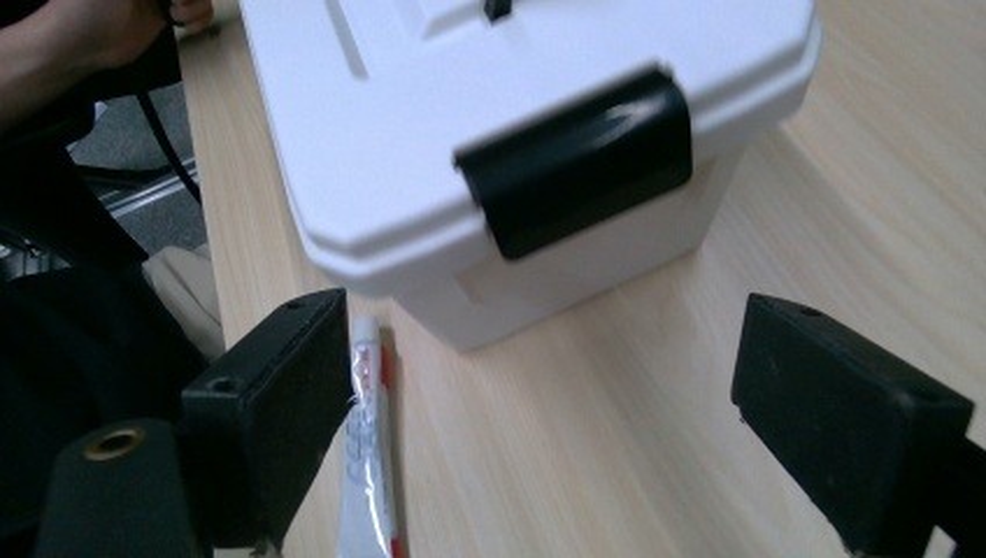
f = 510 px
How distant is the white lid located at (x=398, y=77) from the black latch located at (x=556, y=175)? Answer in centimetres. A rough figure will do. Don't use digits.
seven centimetres
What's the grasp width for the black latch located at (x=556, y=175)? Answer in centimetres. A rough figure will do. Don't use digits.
four centimetres
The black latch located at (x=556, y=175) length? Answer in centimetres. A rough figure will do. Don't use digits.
six centimetres
